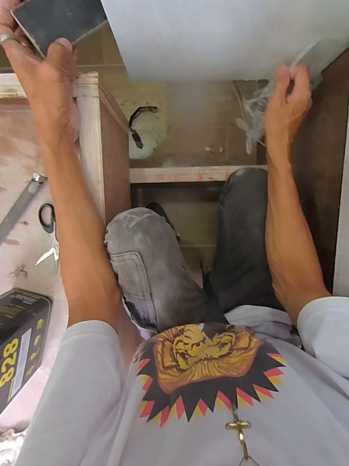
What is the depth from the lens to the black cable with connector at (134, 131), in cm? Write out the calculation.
Edges: (155, 106), (138, 148)
True span across the line of sight ~ 15.2 cm
Span in the image = sqrt((155 - 138)**2 + (148 - 106)**2) = 45 px
Focal length ~ 210 px
Distance from the camera = focal length * true span / span in the image = 210 * 15.2 / 45 = 70.9 cm
